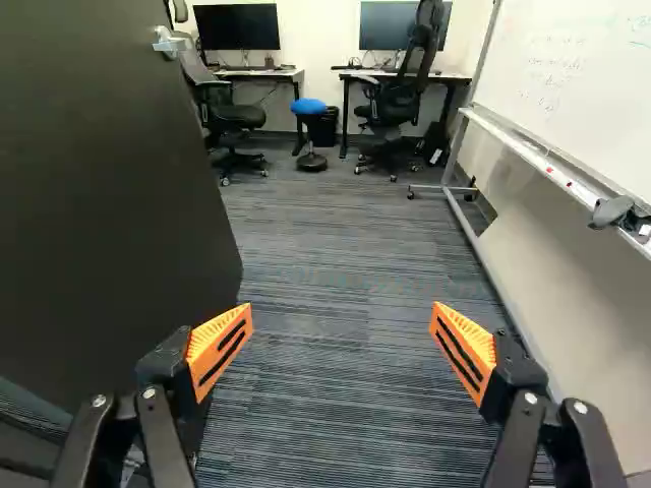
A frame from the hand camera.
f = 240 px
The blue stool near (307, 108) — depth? 207.1 centimeters
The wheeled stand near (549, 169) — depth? 84.5 centimeters
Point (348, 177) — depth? 234.9 centimeters
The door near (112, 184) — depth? 47.6 centimeters
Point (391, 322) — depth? 114.5 centimeters
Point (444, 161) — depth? 256.4 centimeters
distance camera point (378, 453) 78.2 centimeters
